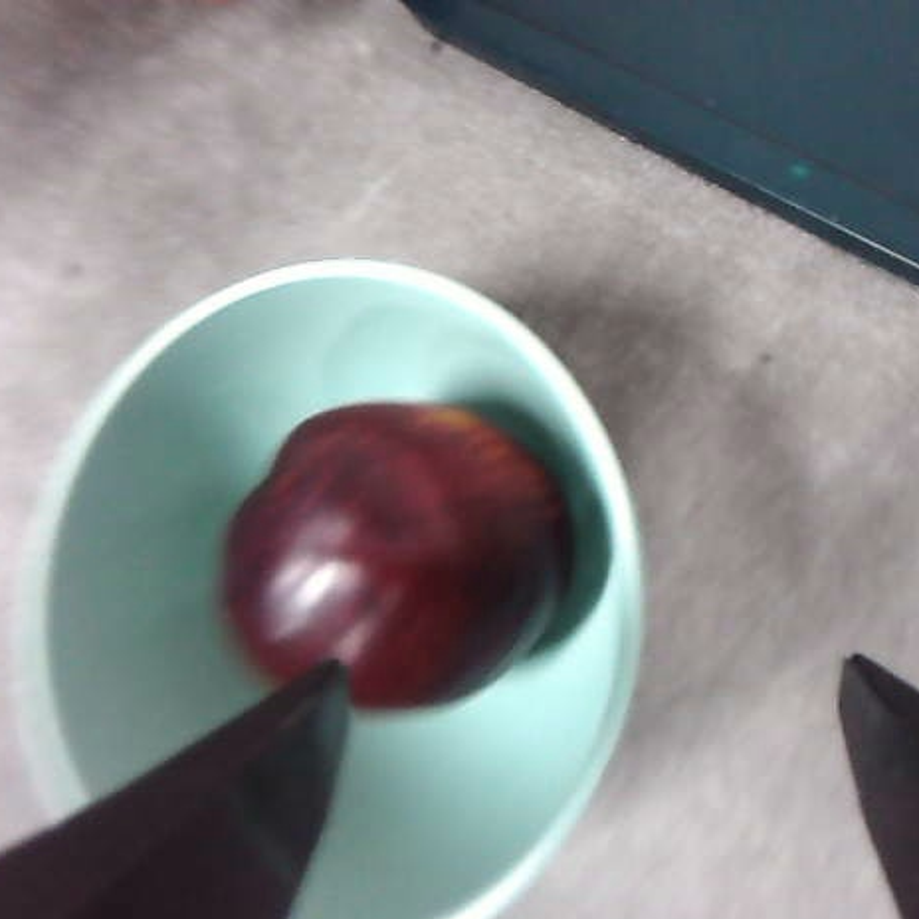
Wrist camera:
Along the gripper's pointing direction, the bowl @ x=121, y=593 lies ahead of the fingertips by 0.06 meters.
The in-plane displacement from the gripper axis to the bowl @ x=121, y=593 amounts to 0.10 meters left and 0.02 meters down.
